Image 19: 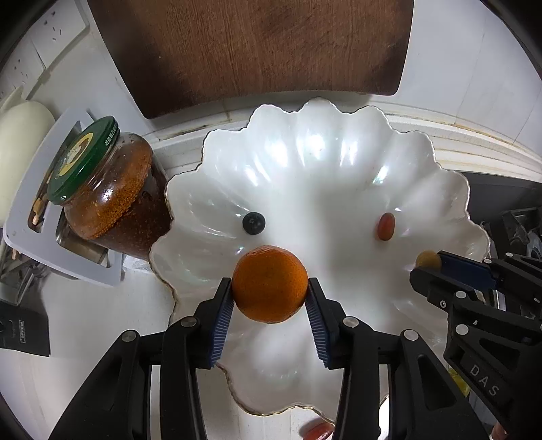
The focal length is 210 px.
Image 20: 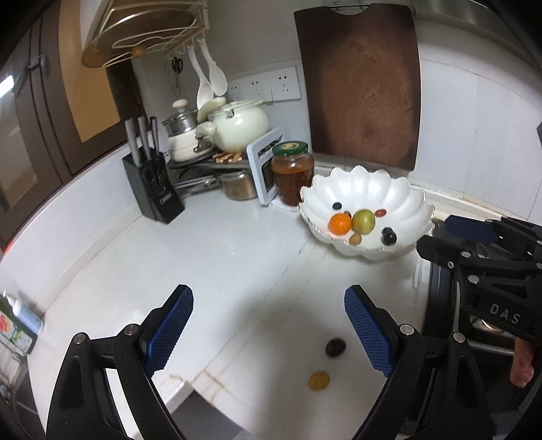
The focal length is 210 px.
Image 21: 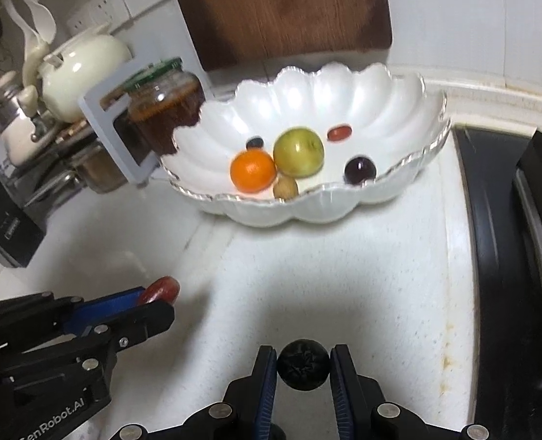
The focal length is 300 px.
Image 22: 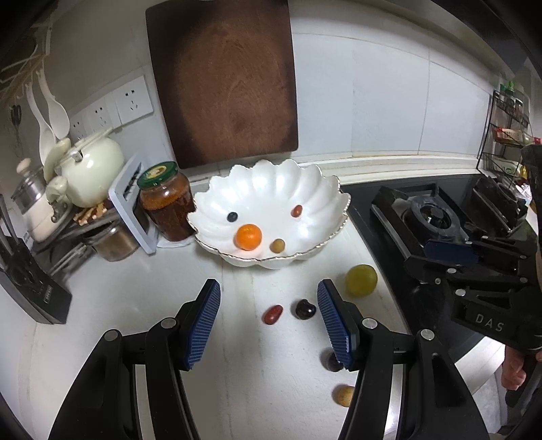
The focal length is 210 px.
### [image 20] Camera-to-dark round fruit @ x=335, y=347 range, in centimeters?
About 21.9 centimetres from the camera.

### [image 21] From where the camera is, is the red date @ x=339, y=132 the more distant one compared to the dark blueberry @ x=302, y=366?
yes

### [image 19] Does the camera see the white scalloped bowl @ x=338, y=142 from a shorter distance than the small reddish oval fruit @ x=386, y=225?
no

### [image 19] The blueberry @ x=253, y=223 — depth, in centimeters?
19.4 centimetres from the camera.

